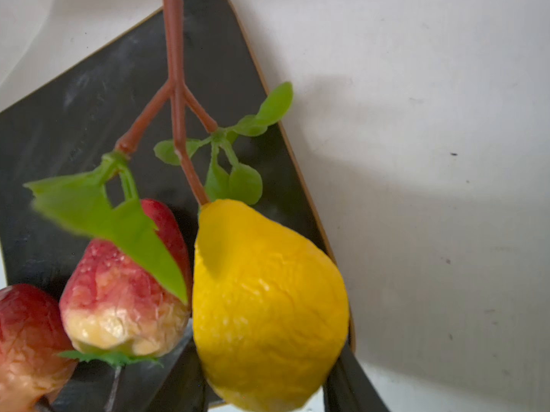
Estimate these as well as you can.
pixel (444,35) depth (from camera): 0.132m
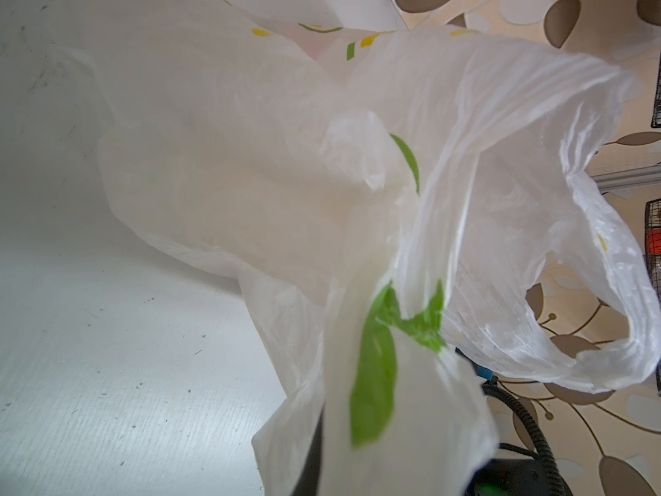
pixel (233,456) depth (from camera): 0.274m
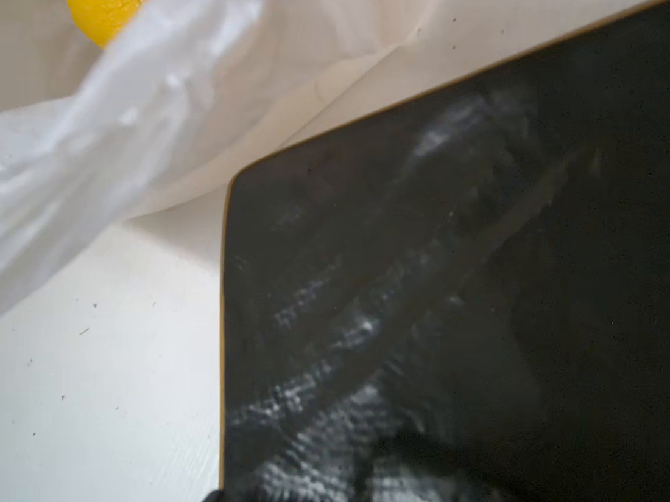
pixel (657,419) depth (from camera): 0.083m
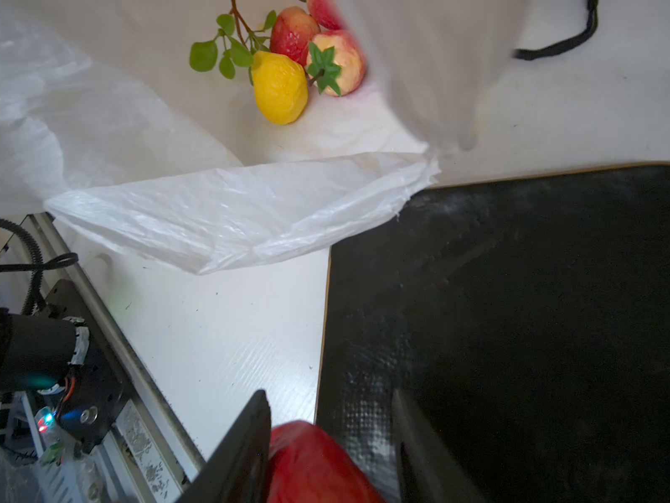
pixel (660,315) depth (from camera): 0.138m
